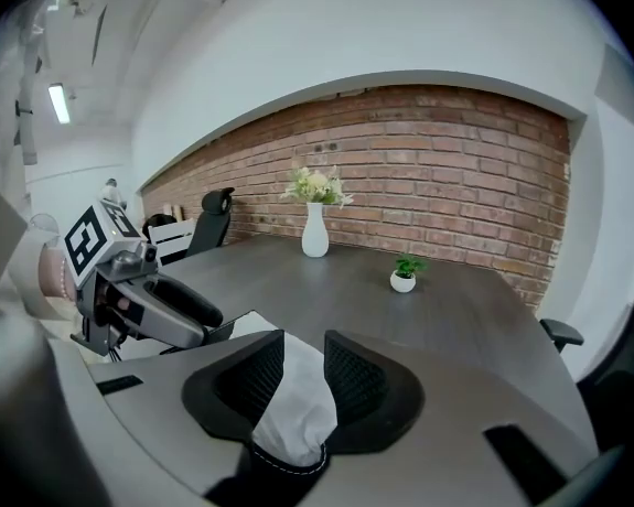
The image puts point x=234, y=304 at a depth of 35 centimeters.
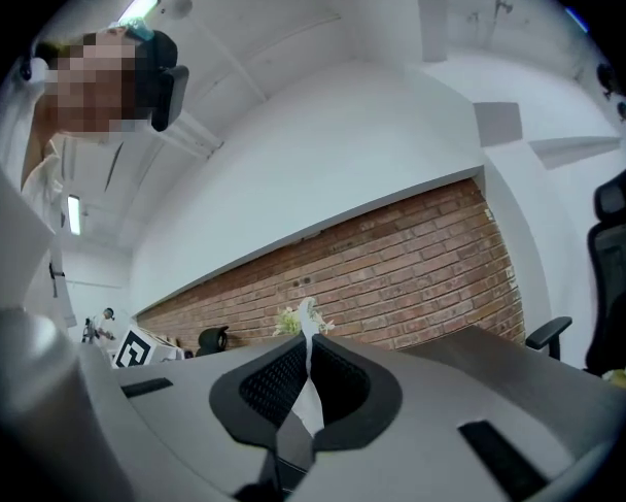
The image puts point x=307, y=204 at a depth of 77 centimeters.
